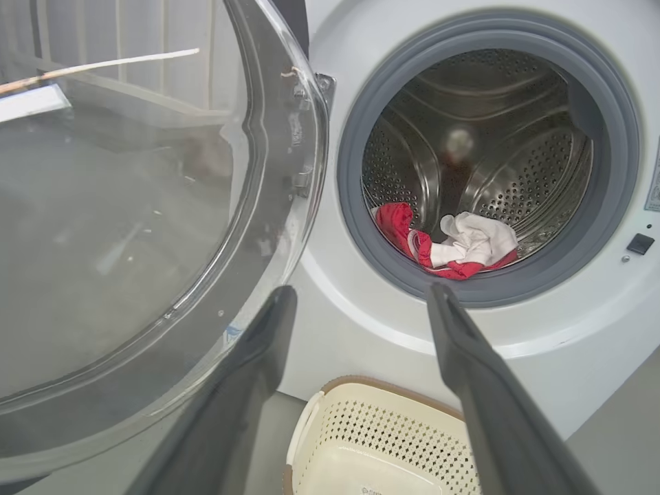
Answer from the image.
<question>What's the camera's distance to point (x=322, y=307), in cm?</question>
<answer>49.8 centimeters</answer>
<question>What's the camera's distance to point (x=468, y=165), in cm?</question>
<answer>65.2 centimeters</answer>
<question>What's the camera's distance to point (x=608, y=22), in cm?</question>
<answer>26.8 centimeters</answer>
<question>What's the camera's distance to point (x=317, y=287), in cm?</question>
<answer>48.2 centimeters</answer>
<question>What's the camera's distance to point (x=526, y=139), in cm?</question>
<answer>58.8 centimeters</answer>
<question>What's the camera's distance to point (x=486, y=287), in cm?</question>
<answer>43.8 centimeters</answer>
